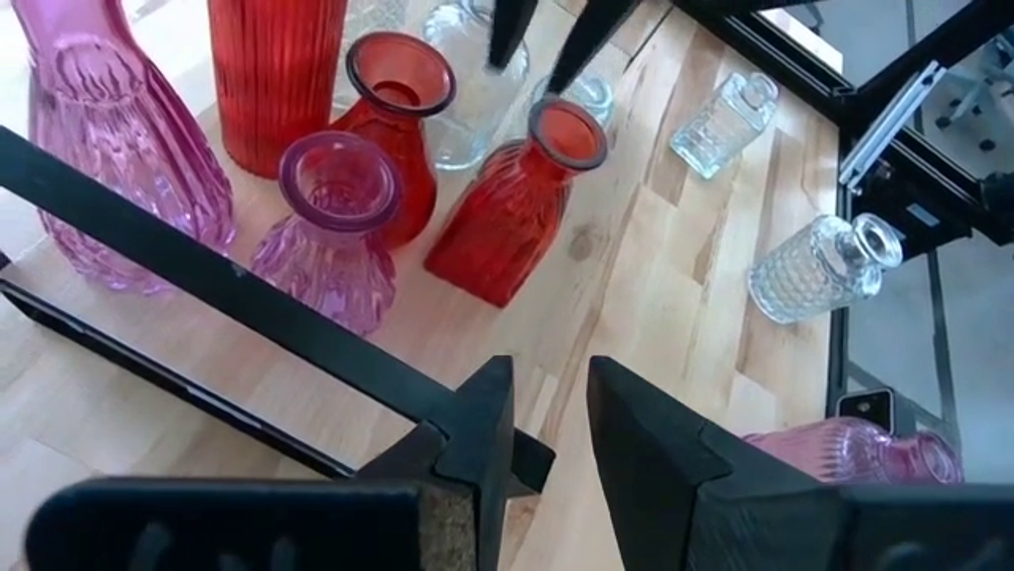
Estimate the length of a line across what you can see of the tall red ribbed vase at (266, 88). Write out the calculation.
Real size ≈ 4.9 cm
Opposite edges: (217, 88), (331, 88)
Size in pixels = 331 - 217 = 114 px
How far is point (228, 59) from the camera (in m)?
0.209
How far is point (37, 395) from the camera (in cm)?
23.2
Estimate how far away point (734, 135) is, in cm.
45.6
